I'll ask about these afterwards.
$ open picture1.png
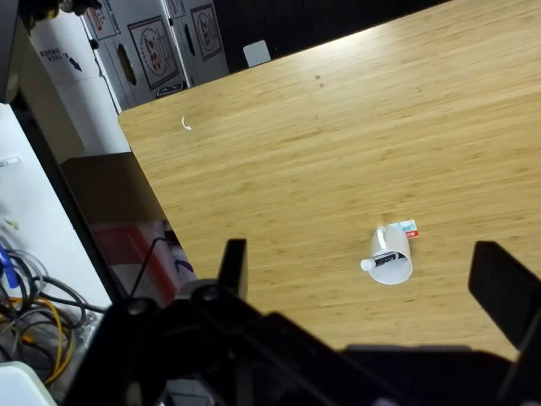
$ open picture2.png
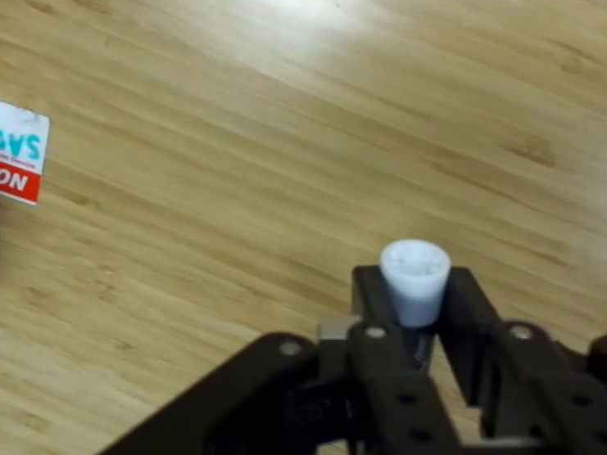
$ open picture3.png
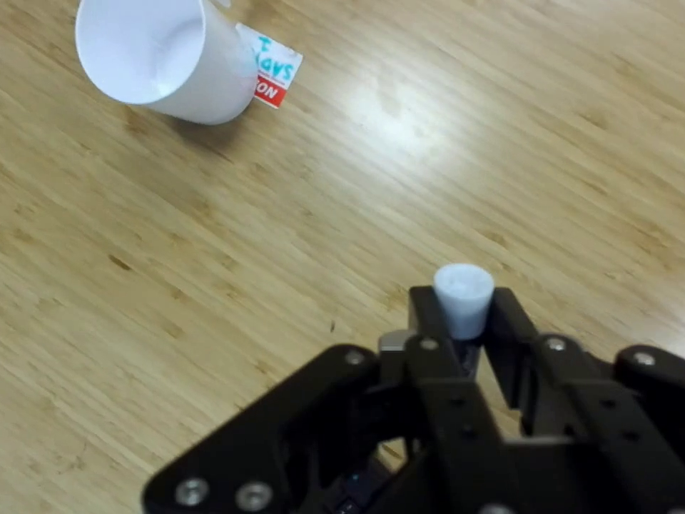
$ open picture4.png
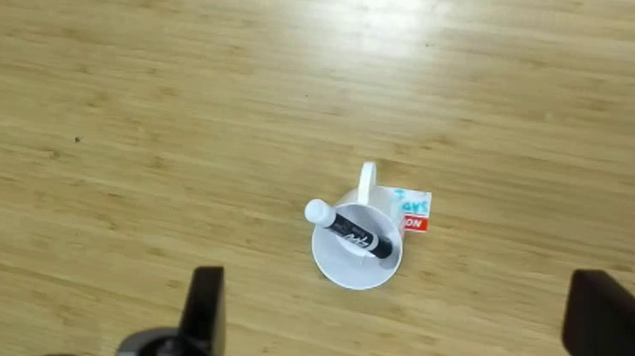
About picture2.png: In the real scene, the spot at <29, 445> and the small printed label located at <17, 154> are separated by 14.2 centimeters, point to point.
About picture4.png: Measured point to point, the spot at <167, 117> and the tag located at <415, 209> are 25.3 centimeters apart.
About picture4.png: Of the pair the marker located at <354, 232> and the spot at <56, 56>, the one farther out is the spot at <56, 56>.
